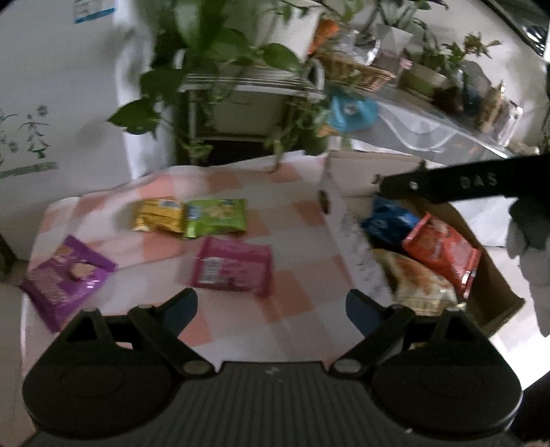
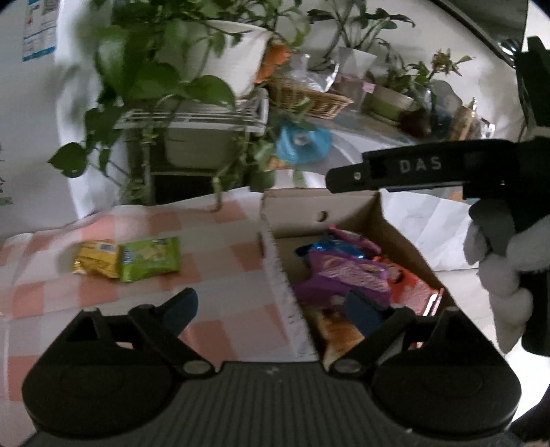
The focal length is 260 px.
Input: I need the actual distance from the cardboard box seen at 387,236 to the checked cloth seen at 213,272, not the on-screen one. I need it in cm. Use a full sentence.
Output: distance from the cardboard box seen at 387,236 to the checked cloth seen at 213,272 is roughly 26.1 centimetres
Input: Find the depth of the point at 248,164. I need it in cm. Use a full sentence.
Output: By my estimate, the point at 248,164 is 41.0 centimetres from the camera.
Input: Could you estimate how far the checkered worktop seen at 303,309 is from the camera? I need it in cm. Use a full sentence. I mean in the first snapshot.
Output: Looking through the camera, the checkered worktop seen at 303,309 is about 26.0 centimetres away.
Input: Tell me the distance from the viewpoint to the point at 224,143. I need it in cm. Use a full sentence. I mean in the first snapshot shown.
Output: The point at 224,143 sits 64.4 centimetres from the camera.
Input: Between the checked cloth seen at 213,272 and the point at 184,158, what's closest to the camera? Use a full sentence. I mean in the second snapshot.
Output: Comparing the checked cloth seen at 213,272 and the point at 184,158, the smaller distance from the camera belongs to the checked cloth seen at 213,272.
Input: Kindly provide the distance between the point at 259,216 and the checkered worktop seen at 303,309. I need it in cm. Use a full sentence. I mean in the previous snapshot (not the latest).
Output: The point at 259,216 and the checkered worktop seen at 303,309 are 14.9 centimetres apart.
